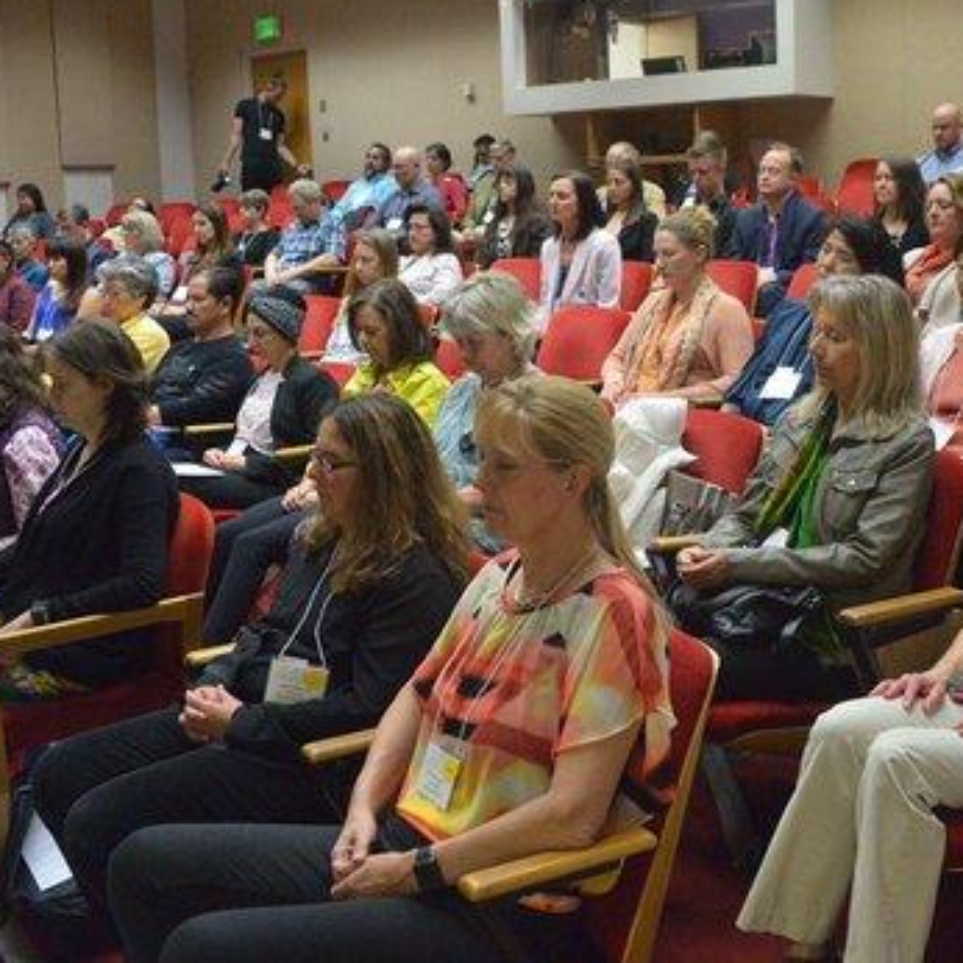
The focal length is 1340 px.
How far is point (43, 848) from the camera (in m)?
2.377
